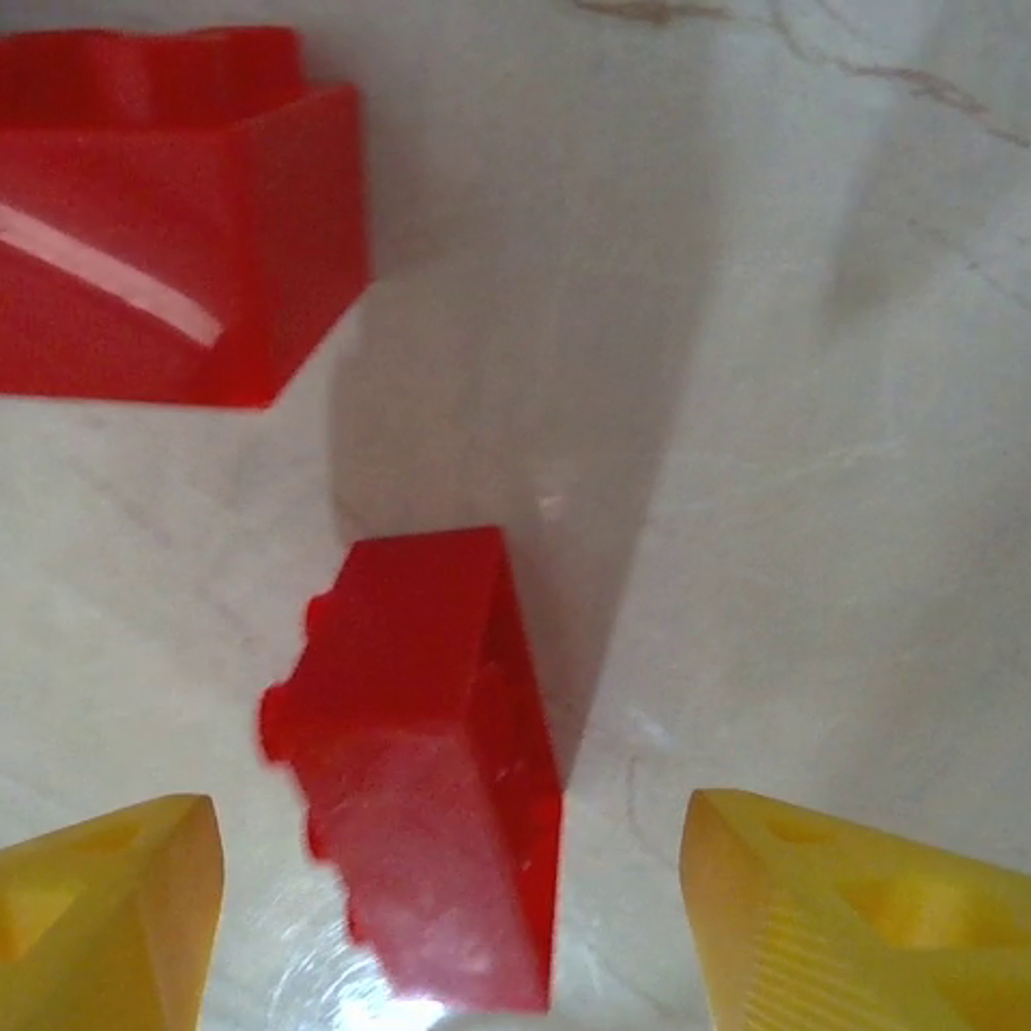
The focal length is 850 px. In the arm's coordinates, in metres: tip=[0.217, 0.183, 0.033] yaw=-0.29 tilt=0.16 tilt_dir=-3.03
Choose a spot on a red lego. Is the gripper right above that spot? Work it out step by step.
Red lego: at (409, 731)
Spot straight below the gripper: (448, 836)
Gap right in the picture ≈ -0.002 m
Gap up in the picture ≈ 0.021 m
Picture right, in the arm's axes = (cos(yaw), sin(yaw)) = (cos(-0.29), sin(-0.29)) = (0.958, -0.286)
Picture up, in the arm's axes = (-sin(yaw), cos(yaw)) = (0.286, 0.958)
Move = gap right × picture right + gap up × picture up = -0.002 × (0.958, -0.286) + 0.021 × (0.286, 0.958) = (0.004, 0.021) m
New position = tip + move = (0.217, 0.183) + (0.004, 0.021) = (0.221, 0.204) m
Distance to move = √(0.004² + 0.021²) = 0.021 m
Lined up (within 0.02 m)? 0.021 ≥ 0.02, so no
